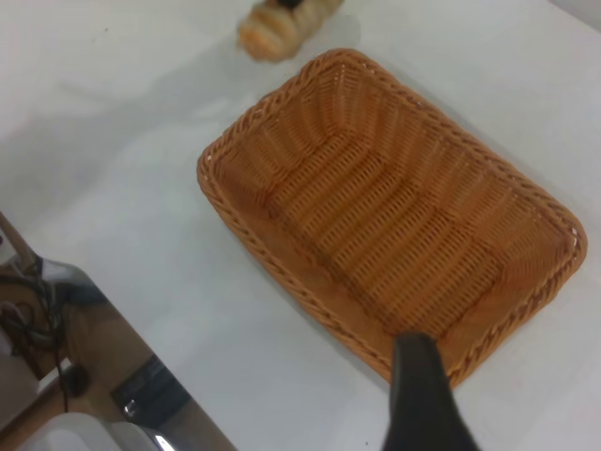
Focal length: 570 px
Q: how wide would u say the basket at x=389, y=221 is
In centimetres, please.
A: 28.7 centimetres
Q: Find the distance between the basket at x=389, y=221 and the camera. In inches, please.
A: 21.9 inches
